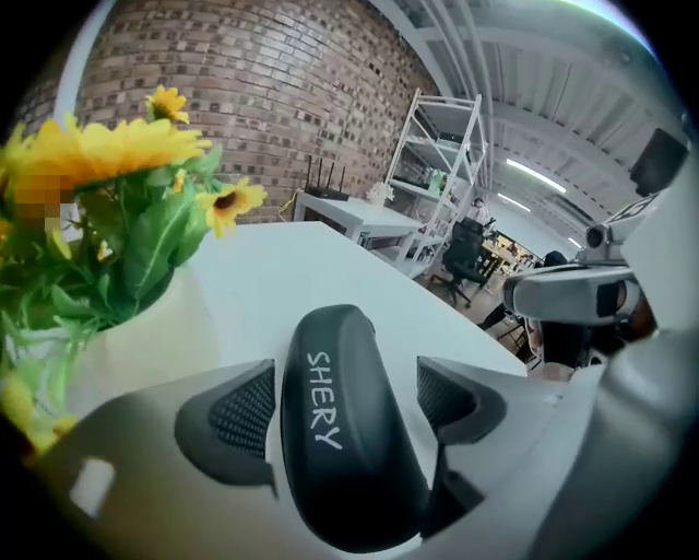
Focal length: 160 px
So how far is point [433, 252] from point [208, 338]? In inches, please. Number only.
95.0
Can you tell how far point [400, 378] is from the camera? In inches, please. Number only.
5.8
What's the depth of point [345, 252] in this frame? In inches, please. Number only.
13.9
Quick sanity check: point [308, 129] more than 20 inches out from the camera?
Yes
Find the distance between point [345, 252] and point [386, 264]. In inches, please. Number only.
3.6
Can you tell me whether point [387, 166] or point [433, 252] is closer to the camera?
point [387, 166]
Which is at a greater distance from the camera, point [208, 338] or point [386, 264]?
point [386, 264]
